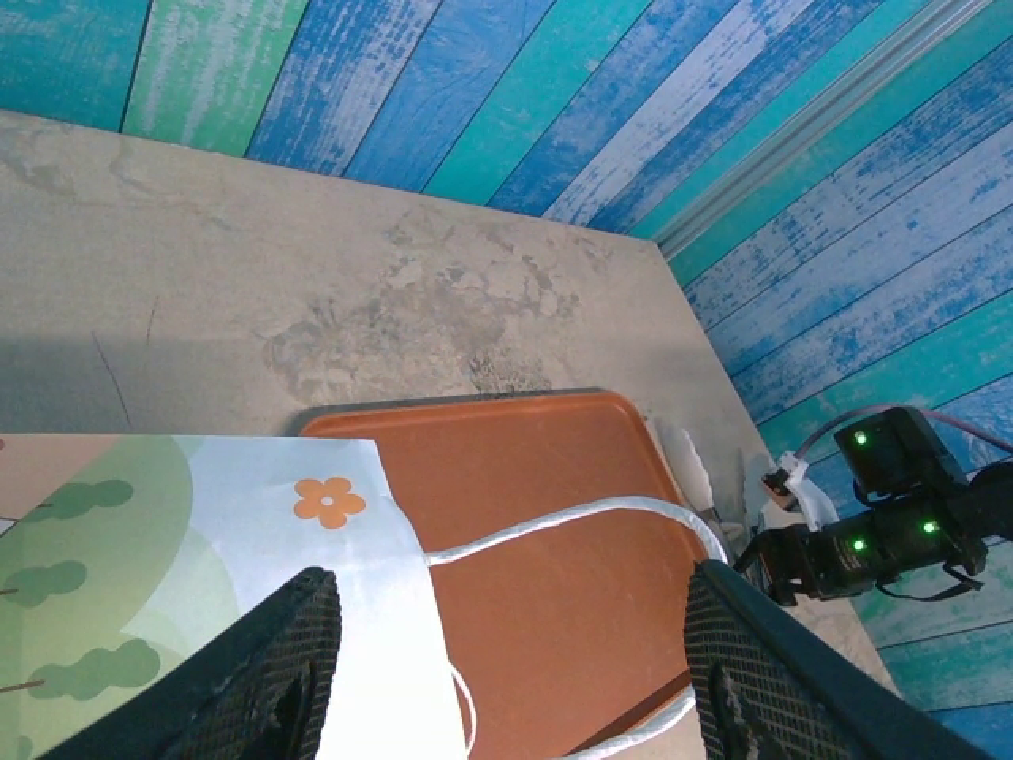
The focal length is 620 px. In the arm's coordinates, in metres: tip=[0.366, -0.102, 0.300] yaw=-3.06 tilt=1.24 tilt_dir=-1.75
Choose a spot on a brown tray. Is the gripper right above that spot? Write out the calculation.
Brown tray: at (564, 616)
Where the gripper would land: below the image
Gap right in the image ≈ 0.254 m
Gap up in the image ≈ 0.123 m
Image right, in the arm's axes = (cos(yaw), sin(yaw)) = (cos(-3.06), sin(-3.06)) = (-0.997, -0.082)
Image up, in the arm's axes = (-sin(yaw), cos(yaw)) = (0.082, -0.997)
Move = gap right × image right + gap up × image up = 0.254 × (-0.997, -0.082) + 0.123 × (0.082, -0.997) = (-0.243, -0.143) m
Goal = tip + move = (0.366, -0.102) + (-0.243, -0.143) = (0.123, -0.245) m
Distance to move = √((-0.243)² + (-0.143)²) = 0.282 m
Lined up (within 0.02 m)? 0.282 ≥ 0.02, so no
